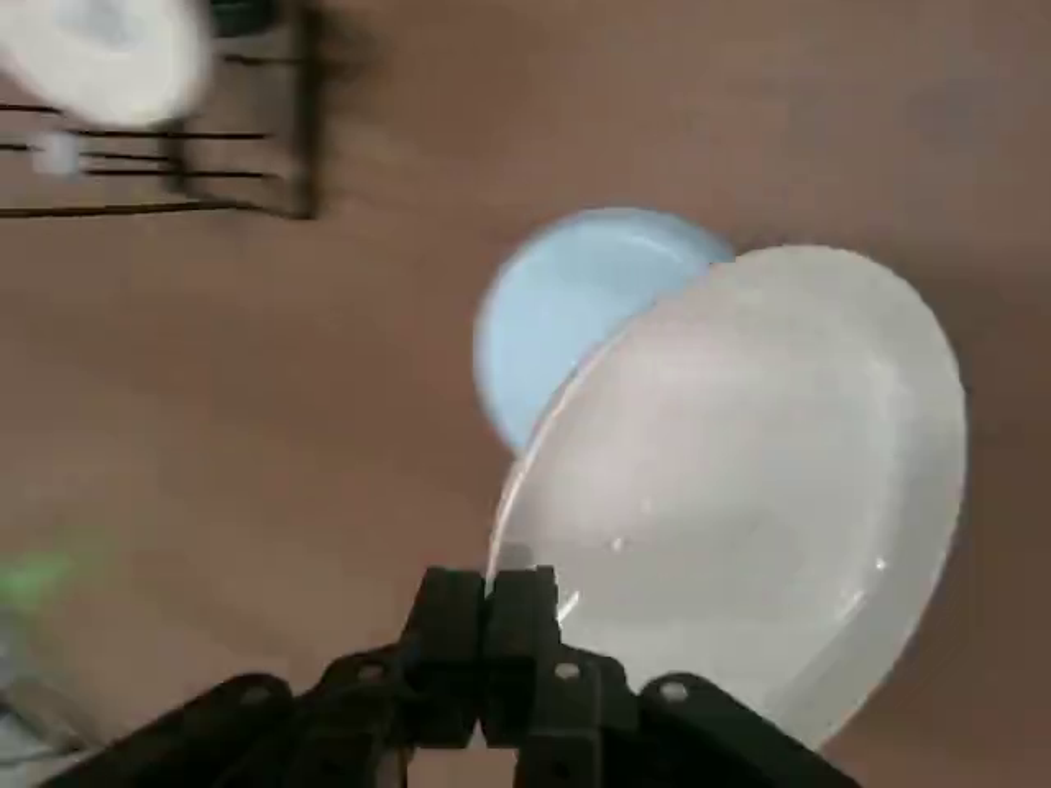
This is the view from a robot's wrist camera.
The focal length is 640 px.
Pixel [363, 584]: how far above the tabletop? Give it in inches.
0.0 in.

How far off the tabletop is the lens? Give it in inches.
14.0 in.

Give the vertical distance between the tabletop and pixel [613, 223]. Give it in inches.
0.8 in.

